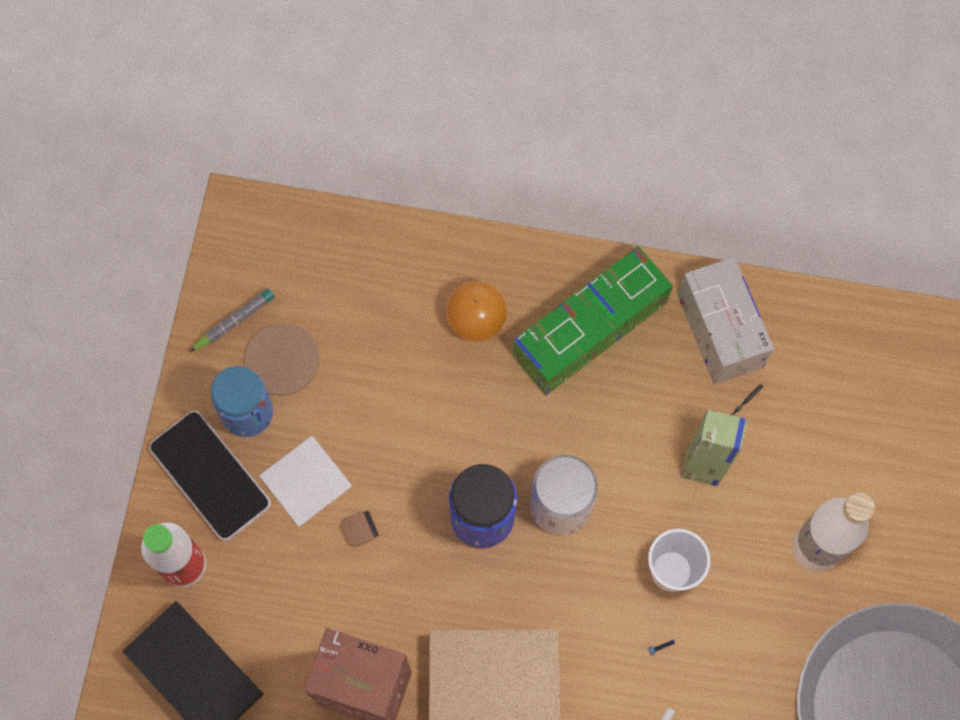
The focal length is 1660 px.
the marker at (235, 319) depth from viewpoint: 2.04 meters
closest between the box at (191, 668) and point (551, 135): the box at (191, 668)
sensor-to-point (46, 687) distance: 2.65 meters
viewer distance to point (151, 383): 2.80 meters
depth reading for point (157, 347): 2.82 meters
